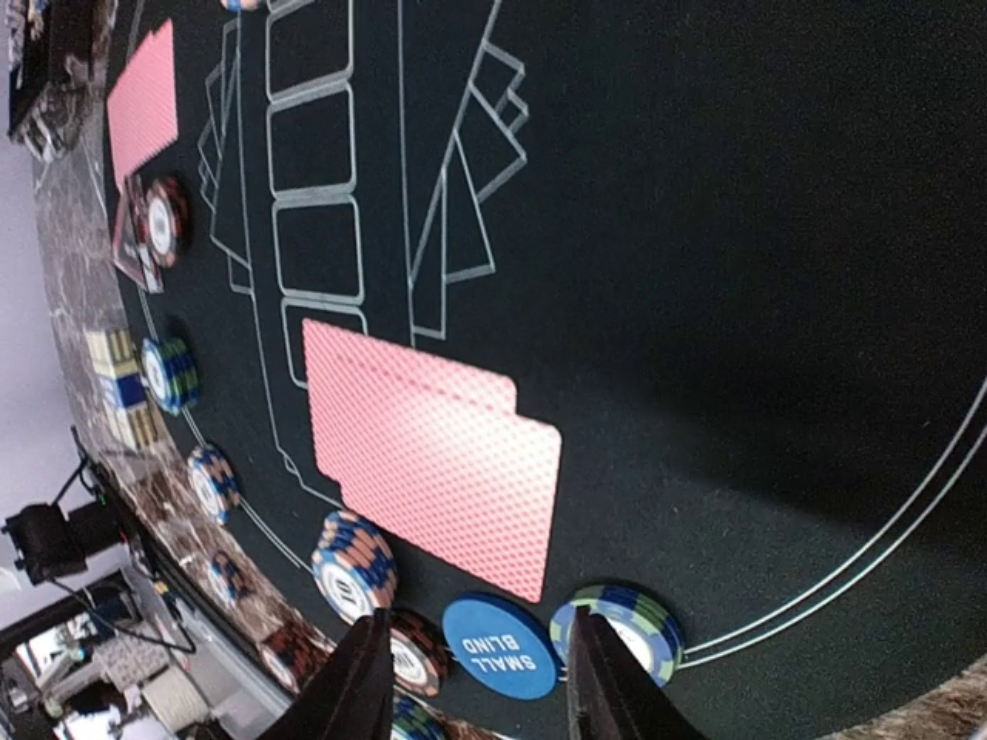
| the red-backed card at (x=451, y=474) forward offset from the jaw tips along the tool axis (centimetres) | 6.8 |
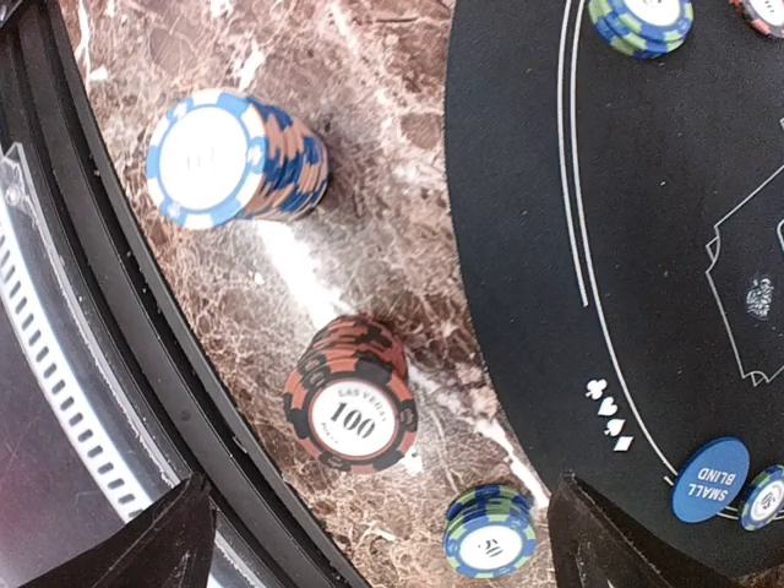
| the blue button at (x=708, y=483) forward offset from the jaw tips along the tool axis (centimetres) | 3.2 |
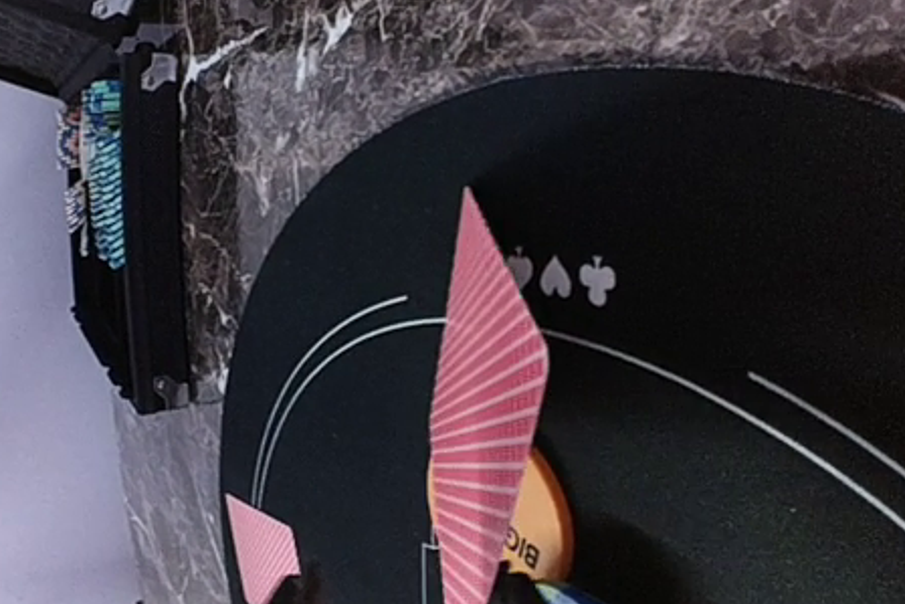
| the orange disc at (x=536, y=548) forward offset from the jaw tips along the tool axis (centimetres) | 3.7 |
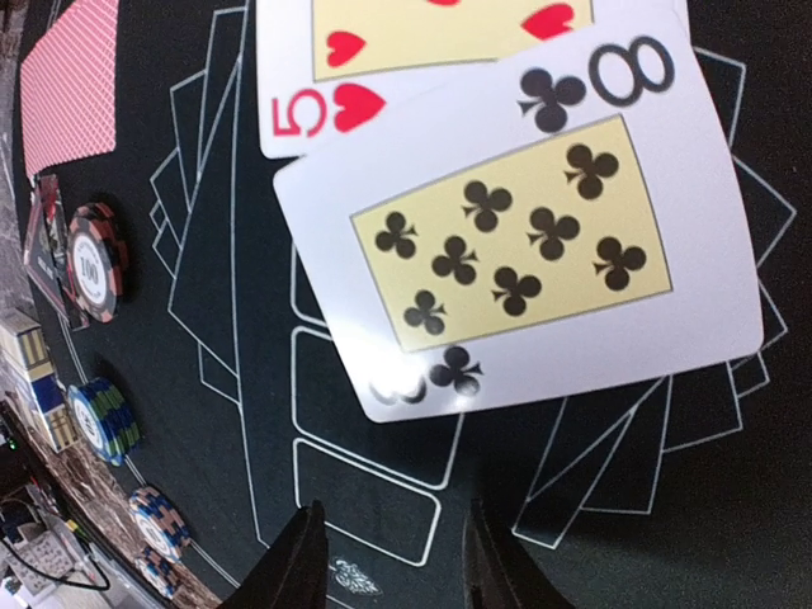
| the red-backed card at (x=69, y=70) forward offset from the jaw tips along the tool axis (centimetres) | 8.9 |
